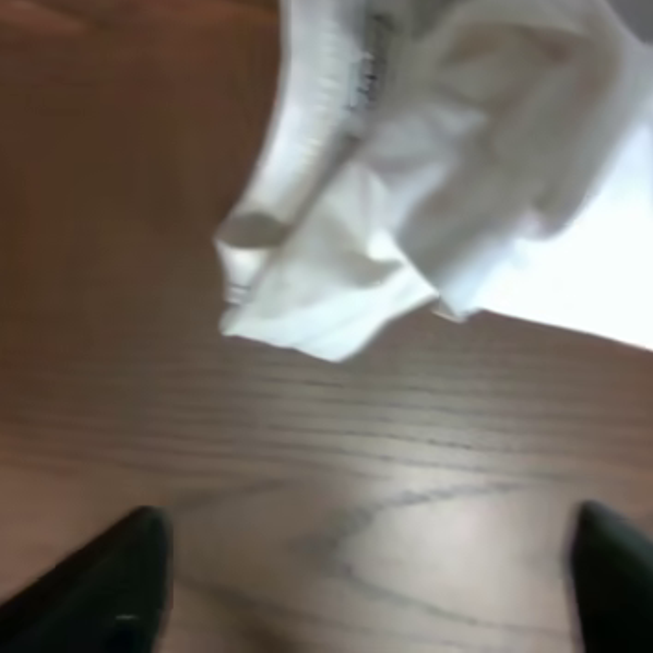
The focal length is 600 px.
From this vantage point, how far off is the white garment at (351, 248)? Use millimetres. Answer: 198 millimetres
